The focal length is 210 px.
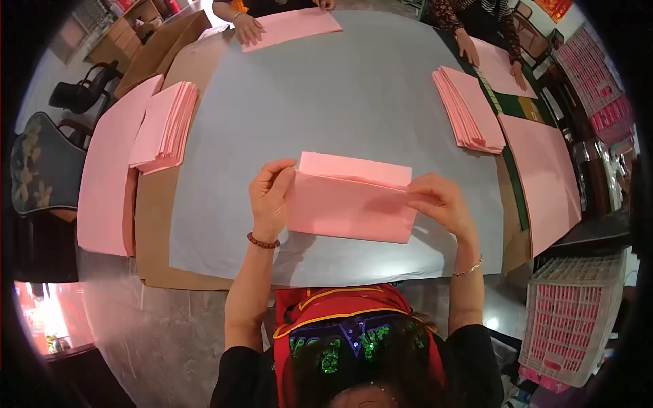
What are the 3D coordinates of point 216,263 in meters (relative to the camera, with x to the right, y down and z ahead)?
(-0.260, 0.134, 0.433)

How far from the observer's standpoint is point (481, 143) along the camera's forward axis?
0.424 meters

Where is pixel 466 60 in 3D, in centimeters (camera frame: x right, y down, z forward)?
(55.6, -58.4, 53.5)

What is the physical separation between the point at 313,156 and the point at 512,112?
0.825 meters

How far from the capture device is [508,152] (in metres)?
0.505

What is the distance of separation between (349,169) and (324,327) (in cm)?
30.2

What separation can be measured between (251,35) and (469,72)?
0.844 metres

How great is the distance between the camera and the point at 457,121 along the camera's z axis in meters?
0.449

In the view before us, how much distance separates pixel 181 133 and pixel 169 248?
0.326 meters

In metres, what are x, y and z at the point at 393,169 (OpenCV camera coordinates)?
(0.142, -0.079, 0.426)

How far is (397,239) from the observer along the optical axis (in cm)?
41.8

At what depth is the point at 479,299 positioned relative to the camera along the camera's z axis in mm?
271

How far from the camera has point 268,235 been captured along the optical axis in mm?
305

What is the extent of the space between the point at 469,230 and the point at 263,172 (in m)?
0.321

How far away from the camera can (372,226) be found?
408 millimetres

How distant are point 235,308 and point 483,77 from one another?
3.482 ft

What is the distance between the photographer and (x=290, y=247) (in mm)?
431

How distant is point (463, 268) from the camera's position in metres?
0.291
